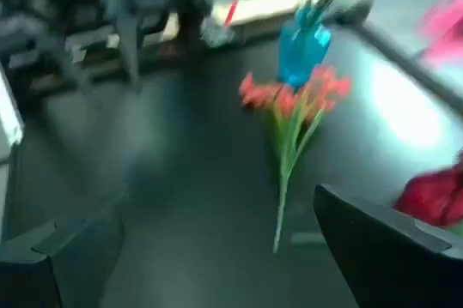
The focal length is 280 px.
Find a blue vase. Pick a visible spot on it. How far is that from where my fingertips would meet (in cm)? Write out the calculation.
Where the fingertips would meet: at (229, 198), depth ≈ 10.9 cm
Blue vase: at (305, 45), depth ≈ 46.6 cm
Ahead = object depth − fingertip depth = 46.6 − 10.9 = 35.7 cm
Right of the fingertips ≈ 16.3 cm
Down from the fingertips ≈ -19.5 cm
Distance = √(ahead² + right² + down²) = √(35.7² + 16.3² + (-19.5)²) = 43.8 cm
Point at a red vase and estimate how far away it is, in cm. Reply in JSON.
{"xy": [436, 196], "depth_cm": 33.6}
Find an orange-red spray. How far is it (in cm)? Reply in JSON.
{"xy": [295, 115], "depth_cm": 44.9}
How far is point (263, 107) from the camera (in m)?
0.506
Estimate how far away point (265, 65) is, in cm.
58.5
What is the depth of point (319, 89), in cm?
44.7
